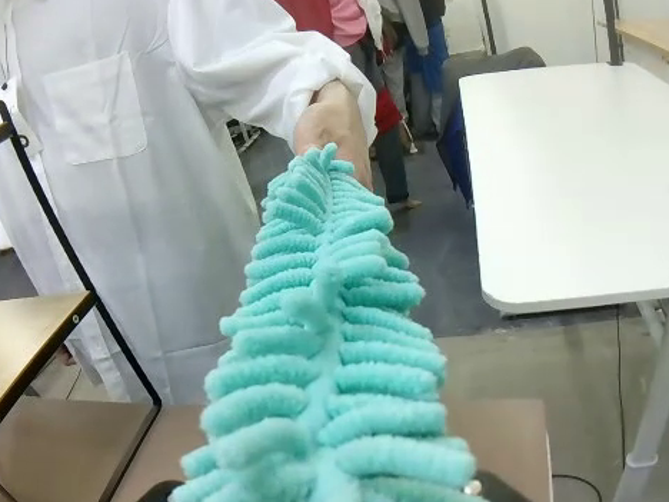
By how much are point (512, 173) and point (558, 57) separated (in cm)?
294.9

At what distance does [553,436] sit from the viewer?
4.125ft

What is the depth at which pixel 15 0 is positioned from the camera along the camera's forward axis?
0.460 meters

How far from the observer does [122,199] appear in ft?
1.845

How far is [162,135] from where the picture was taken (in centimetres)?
55.5

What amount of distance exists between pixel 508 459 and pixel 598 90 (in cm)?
108.9

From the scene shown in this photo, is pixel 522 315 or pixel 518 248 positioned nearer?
pixel 518 248

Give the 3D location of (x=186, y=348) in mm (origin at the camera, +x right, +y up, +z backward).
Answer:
(-204, -133, -681)

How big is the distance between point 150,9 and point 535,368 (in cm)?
143.7

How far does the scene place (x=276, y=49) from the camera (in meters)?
0.478

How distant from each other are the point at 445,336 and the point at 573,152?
100.8cm

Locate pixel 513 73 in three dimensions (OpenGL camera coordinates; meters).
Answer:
(0.539, 0.534, -1.421)

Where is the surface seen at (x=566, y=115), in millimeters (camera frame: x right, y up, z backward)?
(508, 300, -1024)

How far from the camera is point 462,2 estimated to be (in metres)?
4.695

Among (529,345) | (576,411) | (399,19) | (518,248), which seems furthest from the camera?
(399,19)

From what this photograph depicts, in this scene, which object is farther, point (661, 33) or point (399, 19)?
point (399, 19)

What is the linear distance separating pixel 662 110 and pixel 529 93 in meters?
0.359

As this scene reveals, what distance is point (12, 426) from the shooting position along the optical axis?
554 millimetres

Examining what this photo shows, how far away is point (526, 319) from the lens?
170.0cm

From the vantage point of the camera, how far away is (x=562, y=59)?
3.193 metres

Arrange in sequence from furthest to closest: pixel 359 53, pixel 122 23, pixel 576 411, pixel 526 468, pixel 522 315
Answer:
1. pixel 359 53
2. pixel 522 315
3. pixel 576 411
4. pixel 122 23
5. pixel 526 468

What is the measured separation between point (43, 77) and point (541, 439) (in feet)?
2.051

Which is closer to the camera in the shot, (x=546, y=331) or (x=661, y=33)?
(x=546, y=331)
